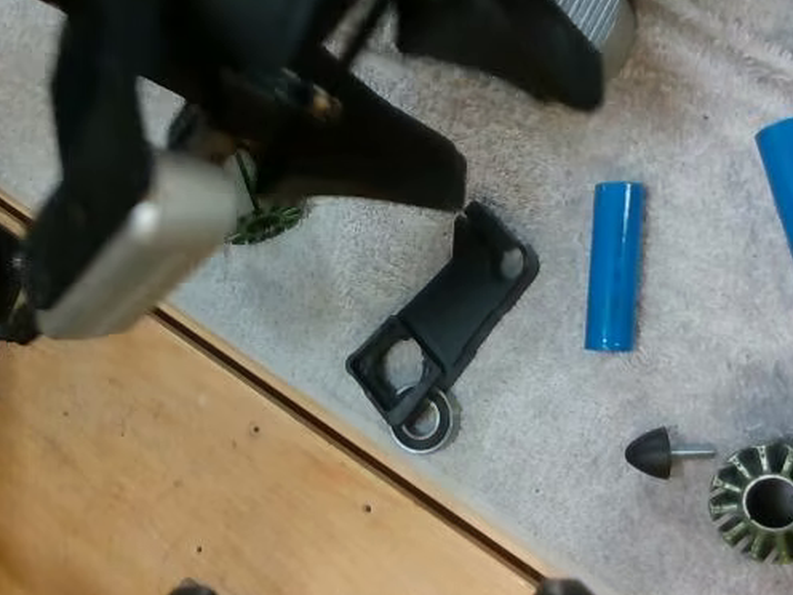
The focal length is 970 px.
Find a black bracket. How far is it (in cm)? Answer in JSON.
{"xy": [450, 330], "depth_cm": 40.8}
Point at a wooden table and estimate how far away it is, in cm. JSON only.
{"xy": [203, 506], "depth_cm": 48.5}
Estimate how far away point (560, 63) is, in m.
0.267
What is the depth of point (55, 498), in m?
0.537
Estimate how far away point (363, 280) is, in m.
0.444
